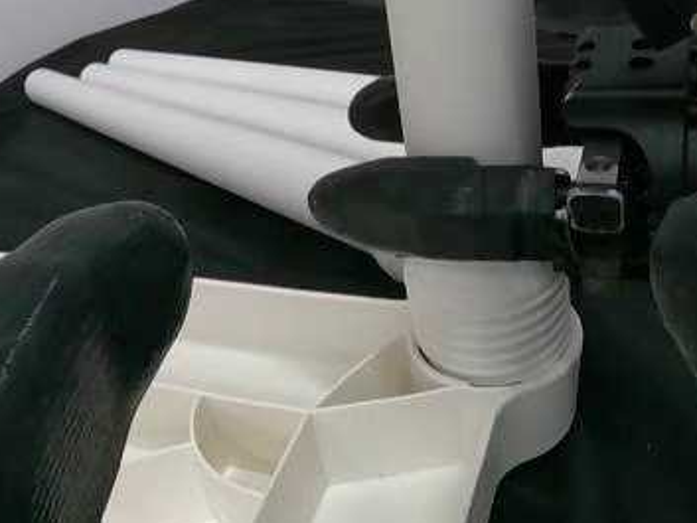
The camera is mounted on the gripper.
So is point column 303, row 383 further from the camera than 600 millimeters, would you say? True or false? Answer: False
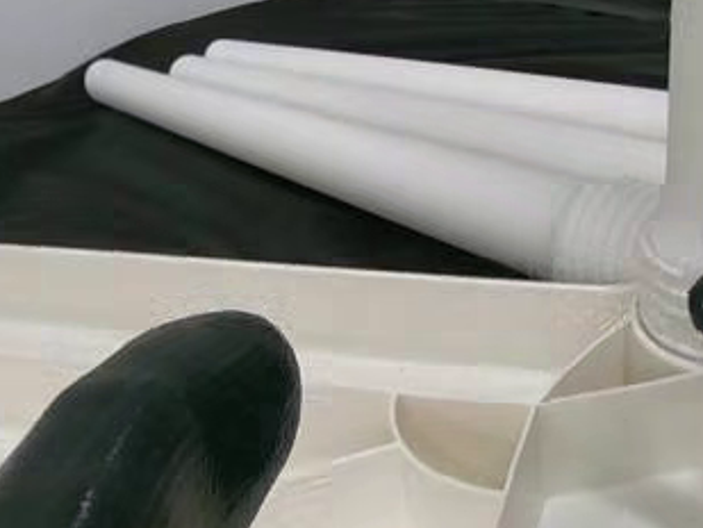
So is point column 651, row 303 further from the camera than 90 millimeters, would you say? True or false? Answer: True
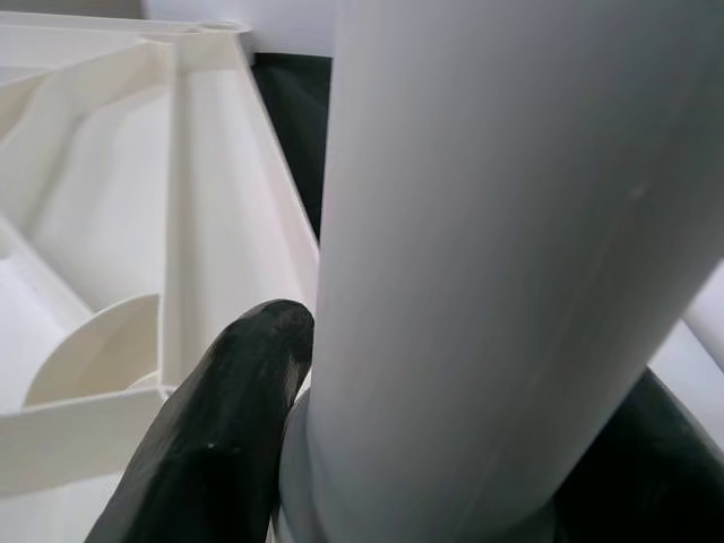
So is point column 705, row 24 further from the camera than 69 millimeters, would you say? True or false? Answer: False
